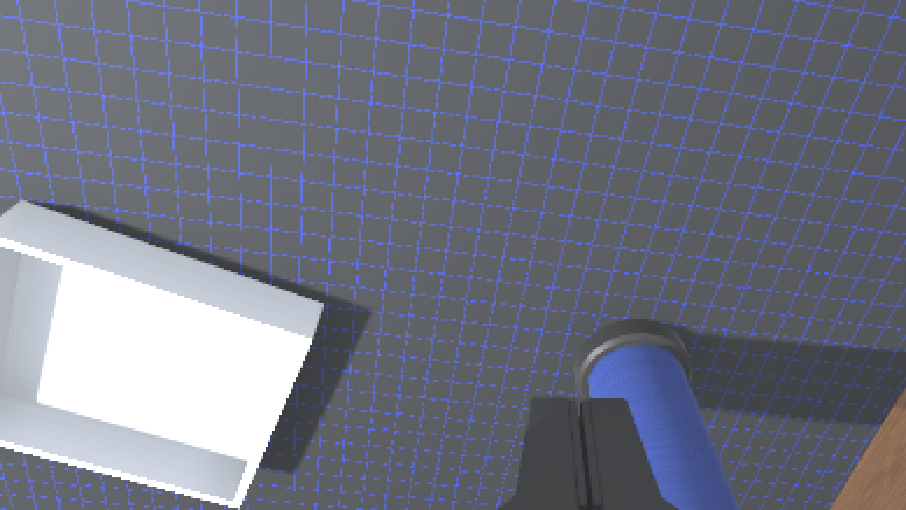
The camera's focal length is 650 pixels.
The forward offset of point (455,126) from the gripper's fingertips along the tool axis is 32.6cm.
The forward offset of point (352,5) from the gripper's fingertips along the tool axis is 32.5cm.
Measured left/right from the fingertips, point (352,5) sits 10.4cm to the left.
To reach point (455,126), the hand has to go left.
